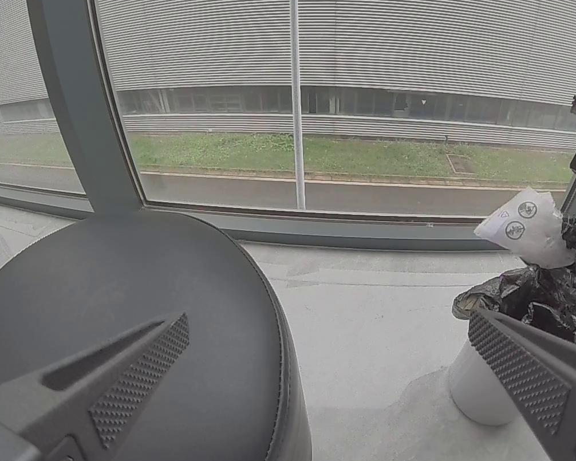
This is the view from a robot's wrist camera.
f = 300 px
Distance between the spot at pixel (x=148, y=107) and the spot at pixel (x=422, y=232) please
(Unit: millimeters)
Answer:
801 mm
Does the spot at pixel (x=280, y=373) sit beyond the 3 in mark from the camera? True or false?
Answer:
true
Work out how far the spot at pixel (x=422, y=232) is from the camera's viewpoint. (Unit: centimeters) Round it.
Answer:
77 cm
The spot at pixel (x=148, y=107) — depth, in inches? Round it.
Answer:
27 in
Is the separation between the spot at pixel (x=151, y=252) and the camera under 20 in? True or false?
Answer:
true
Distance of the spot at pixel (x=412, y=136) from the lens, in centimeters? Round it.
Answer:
64 cm
